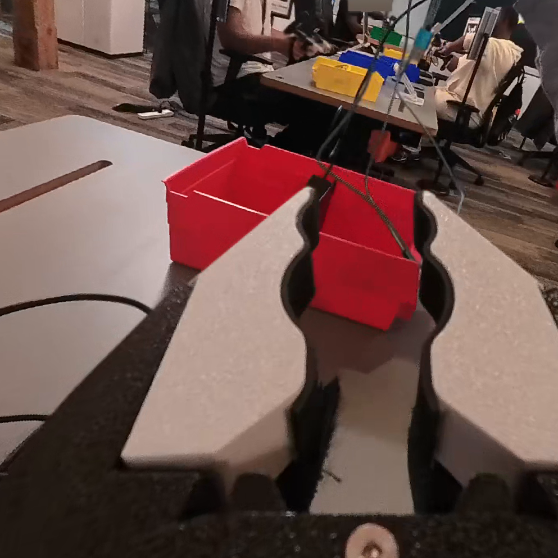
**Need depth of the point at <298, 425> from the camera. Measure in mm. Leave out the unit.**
74

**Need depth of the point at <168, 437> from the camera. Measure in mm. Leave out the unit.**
72

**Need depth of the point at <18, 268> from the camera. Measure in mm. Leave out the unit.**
506

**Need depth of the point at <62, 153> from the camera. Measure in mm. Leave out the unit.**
748

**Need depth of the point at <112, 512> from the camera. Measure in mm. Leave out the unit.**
65

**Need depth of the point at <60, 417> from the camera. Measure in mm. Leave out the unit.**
78

